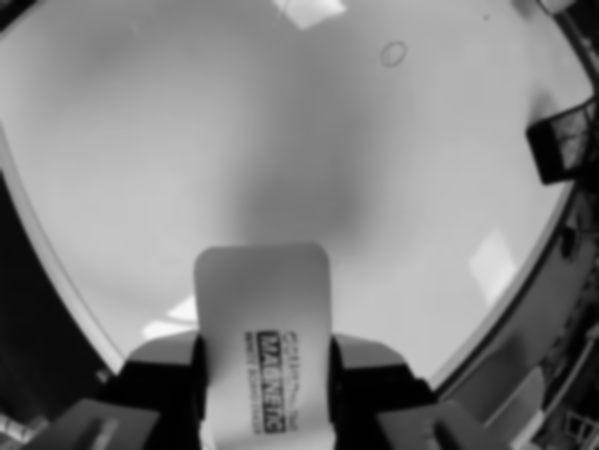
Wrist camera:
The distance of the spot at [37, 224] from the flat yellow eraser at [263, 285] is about 21.4 cm.
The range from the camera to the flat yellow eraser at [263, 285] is 9.9 cm.
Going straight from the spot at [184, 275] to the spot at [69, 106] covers 17.4 cm.
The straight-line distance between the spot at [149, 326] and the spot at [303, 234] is 13.3 cm.
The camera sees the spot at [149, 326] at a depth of 19.1 cm.
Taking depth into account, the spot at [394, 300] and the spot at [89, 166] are 26.3 cm apart.
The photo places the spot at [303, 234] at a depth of 21.4 cm.
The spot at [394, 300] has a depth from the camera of 22.7 cm.
